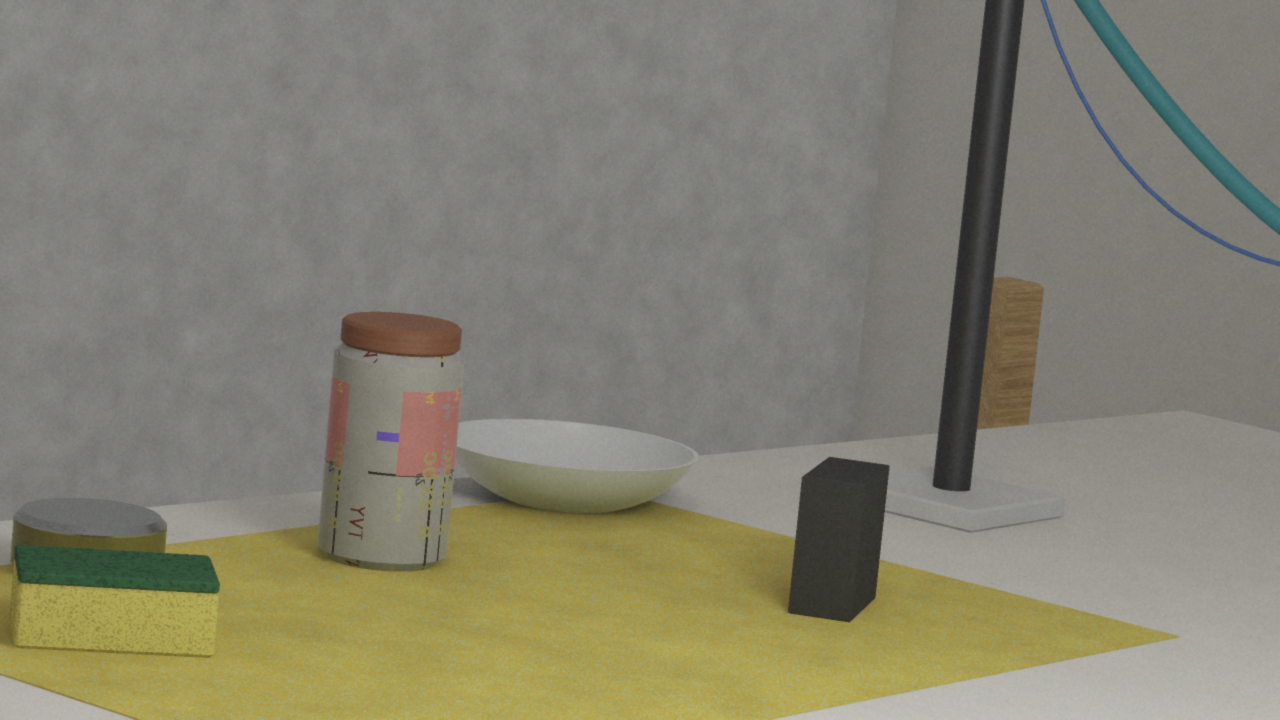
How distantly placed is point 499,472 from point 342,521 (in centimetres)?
21.5

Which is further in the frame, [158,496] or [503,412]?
[503,412]

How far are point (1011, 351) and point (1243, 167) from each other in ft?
5.618

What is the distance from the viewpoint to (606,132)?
564.6cm

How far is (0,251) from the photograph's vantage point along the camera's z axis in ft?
16.453

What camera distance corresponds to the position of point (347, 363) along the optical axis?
7.924 ft

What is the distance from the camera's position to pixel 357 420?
7.916 feet

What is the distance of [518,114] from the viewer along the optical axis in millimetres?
5533

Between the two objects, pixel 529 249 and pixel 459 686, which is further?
pixel 529 249

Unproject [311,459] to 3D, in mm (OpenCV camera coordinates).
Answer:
(-422, 128, 5400)

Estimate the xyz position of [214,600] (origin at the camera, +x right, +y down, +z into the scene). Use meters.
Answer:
(-0.220, 0.124, 2.171)

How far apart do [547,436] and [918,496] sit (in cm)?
24.6

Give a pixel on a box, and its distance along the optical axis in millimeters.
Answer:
(838,539), 2406 millimeters

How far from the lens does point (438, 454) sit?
7.952 feet

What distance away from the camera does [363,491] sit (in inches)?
95.12

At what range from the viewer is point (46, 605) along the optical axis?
2.155 m

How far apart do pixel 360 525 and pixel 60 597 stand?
0.978ft

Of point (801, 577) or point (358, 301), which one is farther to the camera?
point (358, 301)

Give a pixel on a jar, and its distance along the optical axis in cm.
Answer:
[391, 442], 241.0 cm
